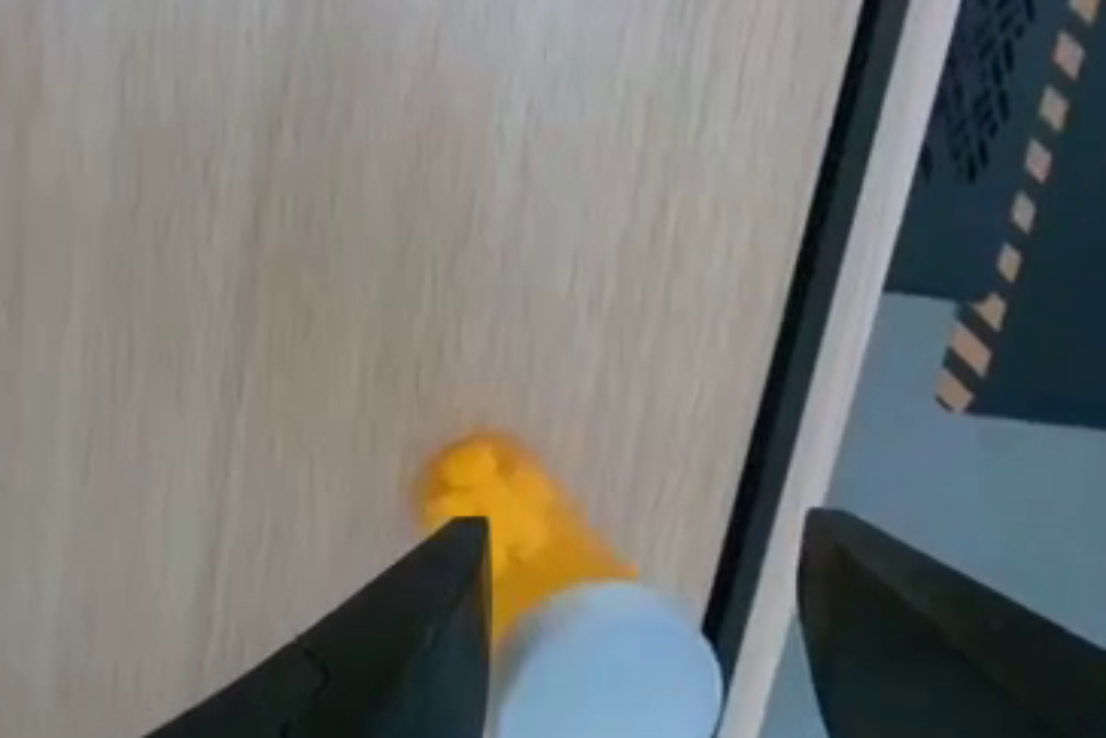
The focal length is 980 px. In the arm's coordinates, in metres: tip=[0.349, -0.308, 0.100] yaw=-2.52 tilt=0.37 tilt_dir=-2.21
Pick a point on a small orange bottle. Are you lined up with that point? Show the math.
Small orange bottle: pixel (557, 633)
Going straight down, the gripper lands at: (514, 437)
Offset right in the picture ~ -0.012 m (measured parallel to the ground, though from here the point appears right of the landing spot)
Offset up in the picture ~ -0.006 m
Picture right, in the arm's axes = (cos(yaw), sin(yaw)) = (cos(-2.52), sin(-2.52)) = (-0.813, -0.582)
Picture up, in the arm's axes = (-sin(yaw), cos(yaw)) = (0.582, -0.813)
Move = offset right * picture right + offset up * picture up = -0.012 * (-0.813, -0.582) + (-0.006) * (0.582, -0.813) = (0.006, 0.012) m
New position = tip + move = (0.349, -0.308) + (0.006, 0.012) = (0.355, -0.296) m
Length of the move = sqrt(0.006**2 + 0.012**2) = 0.013 m
Lined up (within 0.02 m)? 0.013 < 0.02, so yes
